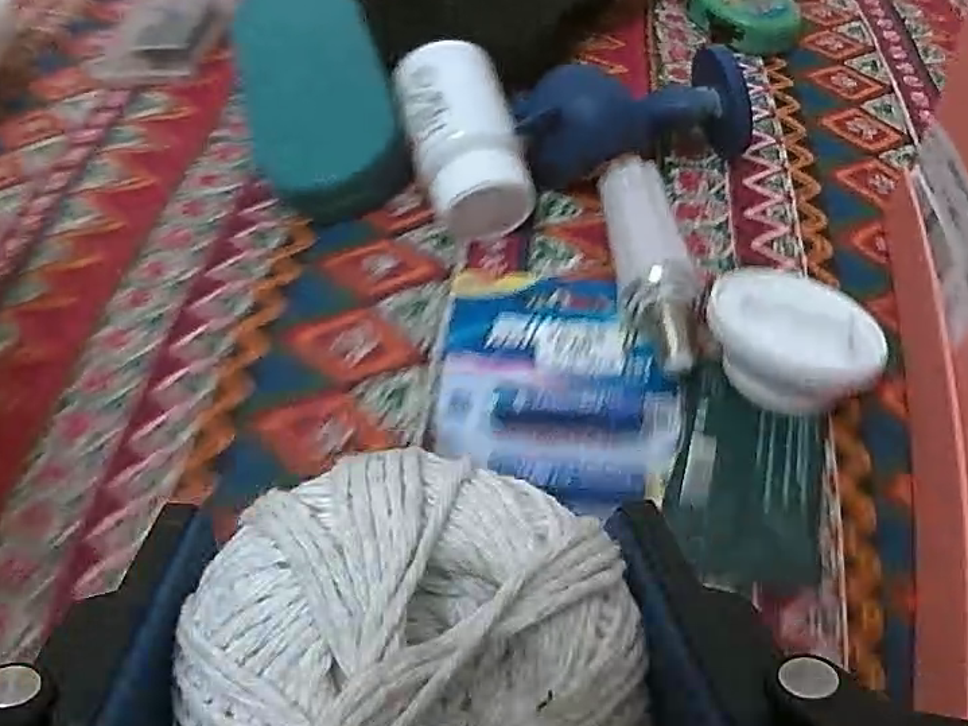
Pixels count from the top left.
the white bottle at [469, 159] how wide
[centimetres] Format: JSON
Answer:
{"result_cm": 4.1}
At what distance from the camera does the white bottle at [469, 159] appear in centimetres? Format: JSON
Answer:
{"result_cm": 31.7}
